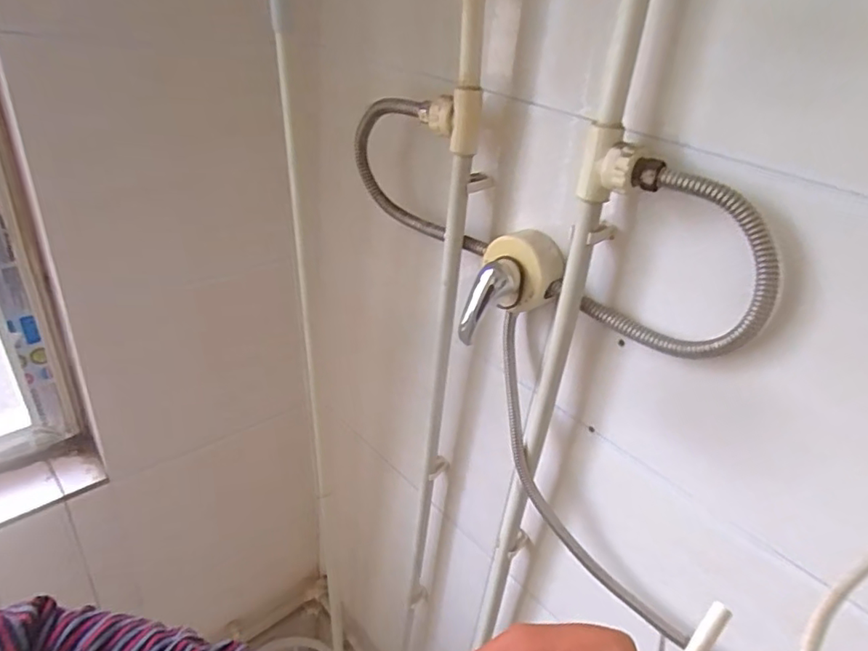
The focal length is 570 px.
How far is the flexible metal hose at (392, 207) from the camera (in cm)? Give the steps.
Endpoints: (382, 98), (480, 255)
True size ≈ 20.7 cm
Size in the image = √((480 − 382)² + (255 − 98)²) = 185 px
Depth = focal length × true size / size in the image = 570 × 20.7 / 185 = 63.8 cm
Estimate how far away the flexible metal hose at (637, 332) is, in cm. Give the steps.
Endpoints: (643, 159), (734, 350)
True size ≈ 17.8 cm
Size in the image = √((734 − 643)² + (350 − 159)²) = 212 px
Depth = focal length × true size / size in the image = 570 × 17.8 / 212 = 47.9 cm
